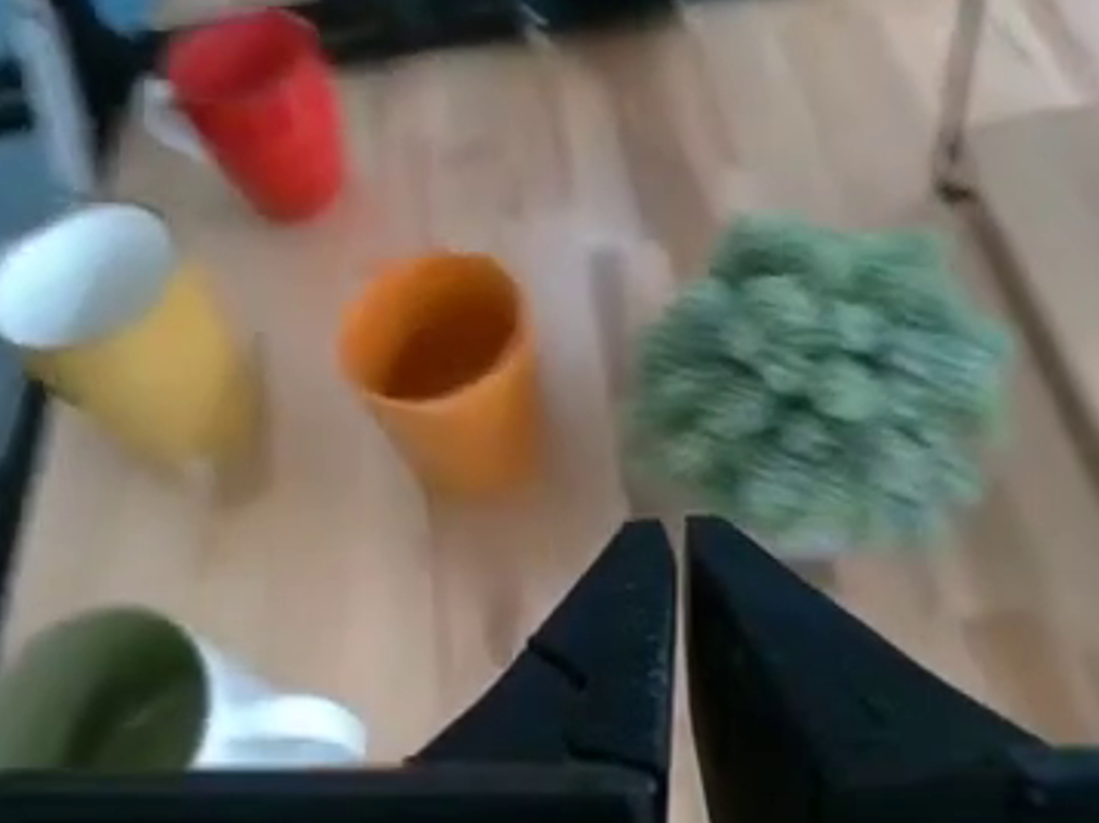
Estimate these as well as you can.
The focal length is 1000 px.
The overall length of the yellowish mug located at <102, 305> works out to fourteen centimetres.
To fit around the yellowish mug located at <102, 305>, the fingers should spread nine centimetres.
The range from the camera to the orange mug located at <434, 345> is forty-eight centimetres.
